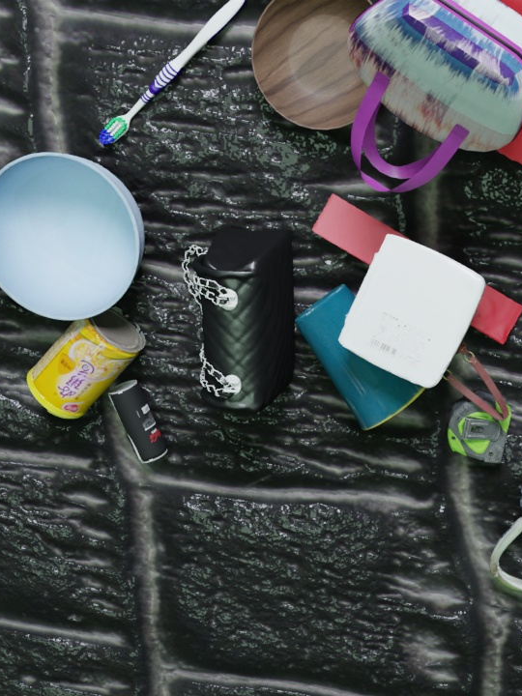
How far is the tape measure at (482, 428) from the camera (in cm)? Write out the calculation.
Opposite edges: (447, 425), (506, 440)
Actual size ~ 5.9 cm
Apparent size = sqrt((506 - 447)**2 + (440 - 425)**2) = 61 px
Focal length ~ 890 px
Depth = focal length * actual size / apparent size = 890 * 5.9 / 61 = 86.1 cm
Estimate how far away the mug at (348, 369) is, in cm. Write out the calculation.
Opposite edges: (316, 301), (397, 414)
Actual size ~ 13.0 cm
Apparent size = sqrt((397 - 316)**2 + (414 - 301)**2) = 139 px
Depth = focal length * actual size / apparent size = 890 * 13.0 / 139 = 83.2 cm
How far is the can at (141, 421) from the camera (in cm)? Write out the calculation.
Opposite edges: (121, 382), (159, 458)
Actual size ~ 8.6 cm
Apparent size = sqrt((159 - 121)**2 + (458 - 382)**2) = 85 px
Depth = focal length * actual size / apparent size = 890 * 8.6 / 85 = 90.0 cm
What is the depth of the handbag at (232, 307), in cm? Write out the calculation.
Opposite edges: (236, 227), (242, 409)
Actual size ~ 16.4 cm
Apparent size = sqrt((242 - 236)**2 + (409 - 227)**2) = 182 px
Depth = focal length * actual size / apparent size = 890 * 16.4 / 182 = 80.2 cm
